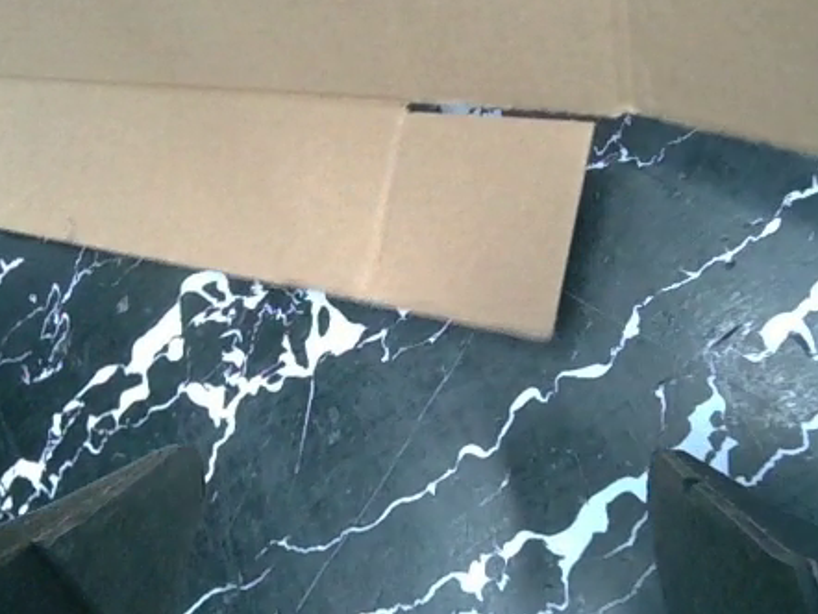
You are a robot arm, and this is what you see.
Please find the distance between the box located at [128, 85] and the gripper's fingertips. No need to be exact. 0.21 metres
